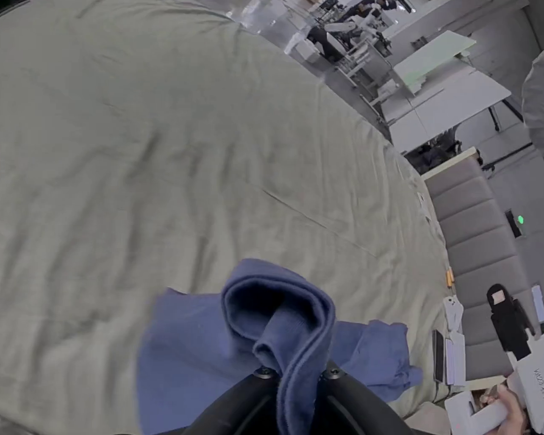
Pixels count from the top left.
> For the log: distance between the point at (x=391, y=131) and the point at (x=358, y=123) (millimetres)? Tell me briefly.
The Euclidean distance from the point at (x=391, y=131) to the point at (x=358, y=123) measures 2822 millimetres.
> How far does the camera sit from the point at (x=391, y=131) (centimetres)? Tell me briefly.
The range from the camera to the point at (x=391, y=131) is 319.2 centimetres.
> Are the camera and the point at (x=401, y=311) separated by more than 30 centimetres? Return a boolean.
True
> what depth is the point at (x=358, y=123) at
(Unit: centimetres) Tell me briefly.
The distance between the lens and the point at (x=358, y=123) is 92.1 centimetres.
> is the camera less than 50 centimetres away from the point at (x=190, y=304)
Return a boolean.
True
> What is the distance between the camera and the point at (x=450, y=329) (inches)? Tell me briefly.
From the lens, the point at (x=450, y=329) is about 25.0 inches away.
